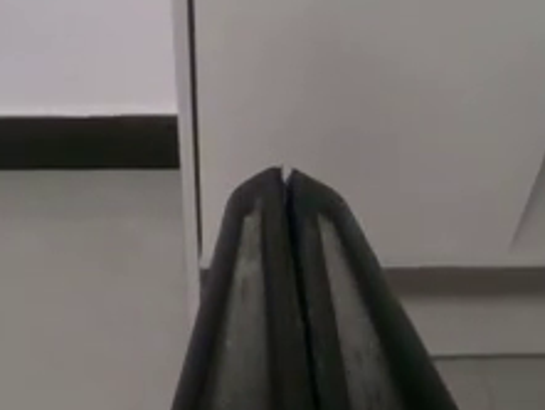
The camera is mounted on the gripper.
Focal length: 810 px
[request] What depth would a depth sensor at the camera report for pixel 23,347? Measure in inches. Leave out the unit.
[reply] 26.8
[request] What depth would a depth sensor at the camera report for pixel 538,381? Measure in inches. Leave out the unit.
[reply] 27.7
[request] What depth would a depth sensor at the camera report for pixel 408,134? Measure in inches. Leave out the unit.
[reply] 20.0
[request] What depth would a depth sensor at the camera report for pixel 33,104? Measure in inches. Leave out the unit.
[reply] 29.9
